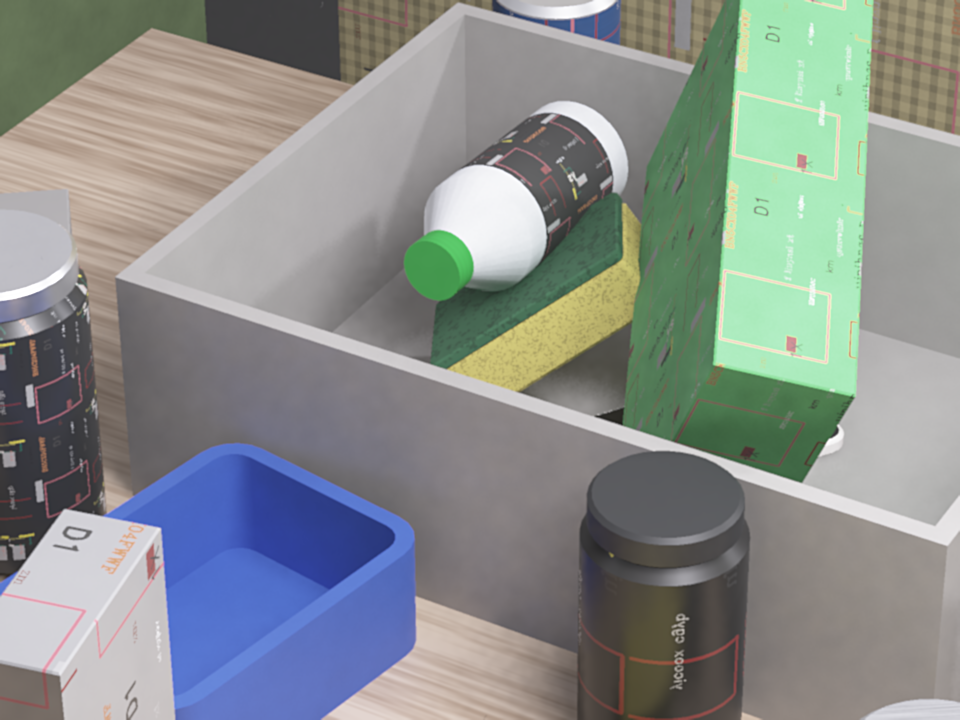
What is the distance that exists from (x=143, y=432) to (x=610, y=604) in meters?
0.291

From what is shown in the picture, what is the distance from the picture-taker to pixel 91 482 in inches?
58.39

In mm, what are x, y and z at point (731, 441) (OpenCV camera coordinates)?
(104, 34, 1376)

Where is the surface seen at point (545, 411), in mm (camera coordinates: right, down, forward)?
(27, 21, 1383)

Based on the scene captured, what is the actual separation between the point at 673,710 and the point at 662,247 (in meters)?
0.249

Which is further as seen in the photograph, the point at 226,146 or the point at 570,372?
the point at 226,146

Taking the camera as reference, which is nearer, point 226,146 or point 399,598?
point 399,598

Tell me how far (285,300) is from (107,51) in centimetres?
173.5

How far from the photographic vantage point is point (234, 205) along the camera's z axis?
1.528m

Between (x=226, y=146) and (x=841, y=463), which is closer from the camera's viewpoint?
(x=841, y=463)

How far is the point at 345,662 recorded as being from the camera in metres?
1.403

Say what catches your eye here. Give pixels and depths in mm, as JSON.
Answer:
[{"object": "box", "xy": [756, 239], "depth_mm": 1372}, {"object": "sponge", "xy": [546, 305], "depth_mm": 1540}]

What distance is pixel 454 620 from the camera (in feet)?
4.790

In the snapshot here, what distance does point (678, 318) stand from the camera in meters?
1.424

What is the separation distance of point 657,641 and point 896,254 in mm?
362

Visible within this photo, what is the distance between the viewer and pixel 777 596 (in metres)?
1.363

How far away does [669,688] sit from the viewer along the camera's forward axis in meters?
1.331

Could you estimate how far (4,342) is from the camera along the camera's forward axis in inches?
55.62
